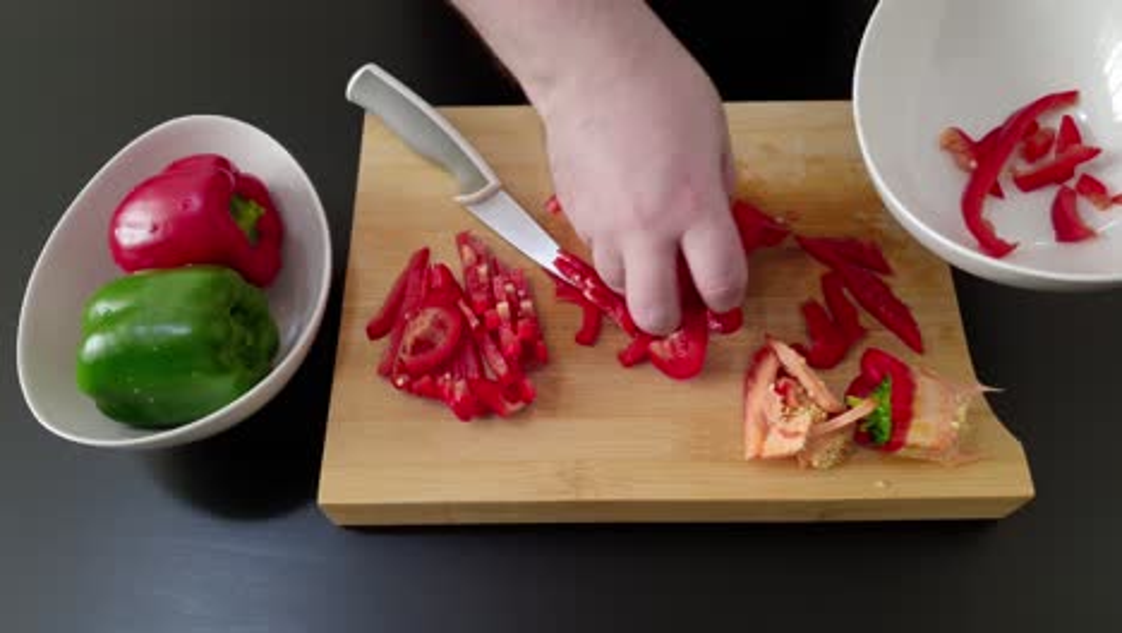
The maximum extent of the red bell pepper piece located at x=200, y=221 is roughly 3.5 inches.
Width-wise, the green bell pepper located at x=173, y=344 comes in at 3.0 inches.
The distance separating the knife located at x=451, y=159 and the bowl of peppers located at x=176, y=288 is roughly 6.7 inches.
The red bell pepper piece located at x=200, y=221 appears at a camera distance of 31.6 inches.
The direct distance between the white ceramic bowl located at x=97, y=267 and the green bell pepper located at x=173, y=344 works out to 4.0 inches.
